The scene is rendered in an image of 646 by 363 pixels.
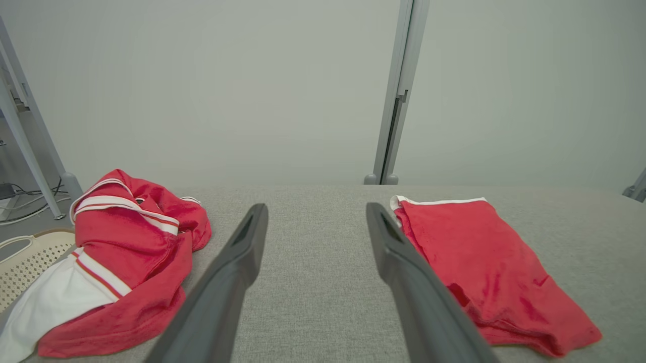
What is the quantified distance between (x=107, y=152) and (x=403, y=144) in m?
0.90

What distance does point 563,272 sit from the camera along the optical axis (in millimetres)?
288

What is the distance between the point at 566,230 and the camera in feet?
1.21

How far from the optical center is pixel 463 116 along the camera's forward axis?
0.75 meters

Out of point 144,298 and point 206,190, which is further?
point 206,190

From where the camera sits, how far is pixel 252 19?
0.59m

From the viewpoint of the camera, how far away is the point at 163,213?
30.2cm

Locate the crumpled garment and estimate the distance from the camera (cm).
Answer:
[131, 242], 24.0 cm

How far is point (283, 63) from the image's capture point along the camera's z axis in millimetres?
644

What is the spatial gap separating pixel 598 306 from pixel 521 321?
0.436 ft

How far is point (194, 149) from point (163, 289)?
61.2cm

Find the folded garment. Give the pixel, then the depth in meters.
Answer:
(484, 261), 0.248 meters

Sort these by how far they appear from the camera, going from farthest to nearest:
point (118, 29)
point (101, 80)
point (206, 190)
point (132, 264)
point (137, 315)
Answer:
point (101, 80) → point (118, 29) → point (206, 190) → point (132, 264) → point (137, 315)

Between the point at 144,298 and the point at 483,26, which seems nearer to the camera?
the point at 144,298

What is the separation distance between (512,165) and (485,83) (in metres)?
0.32

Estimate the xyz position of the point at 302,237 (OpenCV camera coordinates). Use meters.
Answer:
(-0.029, 0.060, 0.329)

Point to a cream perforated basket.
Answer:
(25, 259)

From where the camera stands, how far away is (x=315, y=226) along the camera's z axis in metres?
0.35

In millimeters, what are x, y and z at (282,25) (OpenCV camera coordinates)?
(-102, -411, 601)

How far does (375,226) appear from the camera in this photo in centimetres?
9.4
